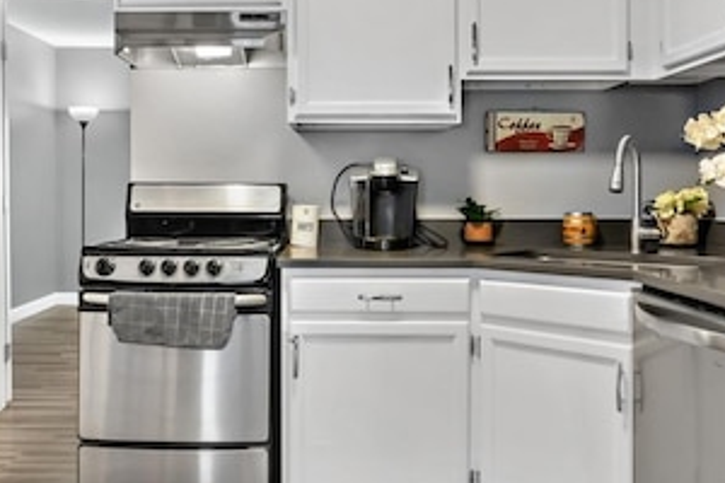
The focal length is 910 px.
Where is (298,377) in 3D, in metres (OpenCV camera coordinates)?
(-0.21, 0.44, 2.96)

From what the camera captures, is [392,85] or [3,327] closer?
[392,85]

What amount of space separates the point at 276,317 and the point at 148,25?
1.12 meters

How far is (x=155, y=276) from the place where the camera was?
291 cm

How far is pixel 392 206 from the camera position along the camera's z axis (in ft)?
11.1

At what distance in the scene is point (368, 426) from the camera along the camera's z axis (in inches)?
117

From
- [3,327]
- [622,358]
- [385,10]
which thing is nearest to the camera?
[622,358]

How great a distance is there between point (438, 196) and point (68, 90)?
19.4ft

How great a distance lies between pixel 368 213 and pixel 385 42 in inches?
24.9

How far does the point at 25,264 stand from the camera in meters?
7.62

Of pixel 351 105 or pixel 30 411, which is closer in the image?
pixel 351 105

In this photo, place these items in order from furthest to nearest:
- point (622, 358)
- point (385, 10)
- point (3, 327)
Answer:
point (3, 327) > point (385, 10) > point (622, 358)

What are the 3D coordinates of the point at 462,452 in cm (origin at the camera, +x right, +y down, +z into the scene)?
(32, 67, 296)

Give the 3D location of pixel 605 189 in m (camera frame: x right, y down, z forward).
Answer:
(0.96, -0.21, 3.63)

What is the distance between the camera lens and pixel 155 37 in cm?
315

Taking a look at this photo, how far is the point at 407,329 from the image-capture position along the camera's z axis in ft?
9.67

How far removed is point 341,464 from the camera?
2977 mm

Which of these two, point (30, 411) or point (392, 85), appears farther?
point (30, 411)

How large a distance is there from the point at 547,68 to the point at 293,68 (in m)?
0.90

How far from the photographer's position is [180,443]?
2943 mm

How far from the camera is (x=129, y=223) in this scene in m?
3.53

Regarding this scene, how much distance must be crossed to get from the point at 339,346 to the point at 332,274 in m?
0.23

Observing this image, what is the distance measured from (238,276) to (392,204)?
734mm
